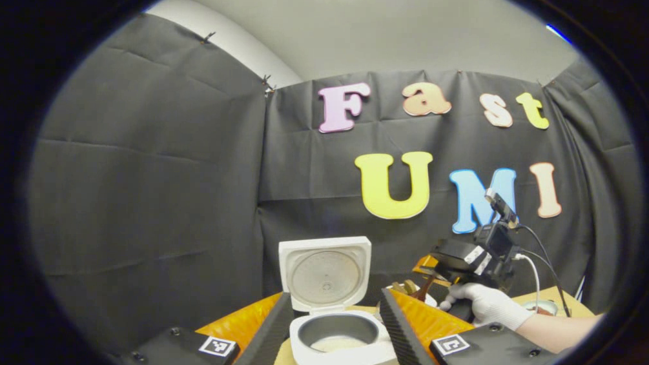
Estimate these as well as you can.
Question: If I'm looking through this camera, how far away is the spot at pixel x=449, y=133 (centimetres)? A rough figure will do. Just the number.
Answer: 89

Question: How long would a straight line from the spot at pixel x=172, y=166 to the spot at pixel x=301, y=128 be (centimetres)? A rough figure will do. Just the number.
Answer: 75

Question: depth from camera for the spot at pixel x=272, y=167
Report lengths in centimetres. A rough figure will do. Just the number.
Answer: 115

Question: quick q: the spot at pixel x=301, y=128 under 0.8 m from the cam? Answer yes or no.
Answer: No.

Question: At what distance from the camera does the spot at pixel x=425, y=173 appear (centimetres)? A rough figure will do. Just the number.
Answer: 90

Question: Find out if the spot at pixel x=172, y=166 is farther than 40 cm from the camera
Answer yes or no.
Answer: Yes.

